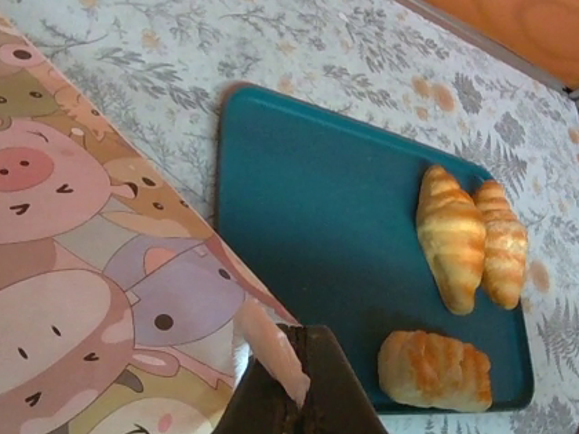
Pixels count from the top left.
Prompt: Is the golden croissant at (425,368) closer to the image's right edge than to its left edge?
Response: yes

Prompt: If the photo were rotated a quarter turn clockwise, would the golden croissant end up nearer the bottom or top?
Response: bottom

